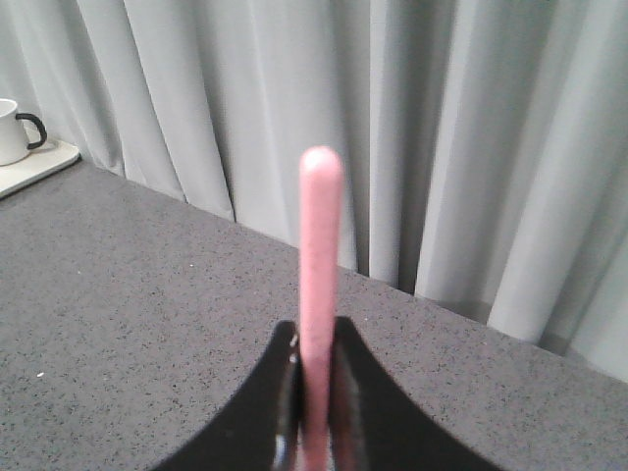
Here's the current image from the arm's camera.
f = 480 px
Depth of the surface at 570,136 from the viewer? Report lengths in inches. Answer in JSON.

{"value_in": 15.2}

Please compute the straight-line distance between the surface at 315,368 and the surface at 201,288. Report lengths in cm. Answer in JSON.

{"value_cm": 50.7}

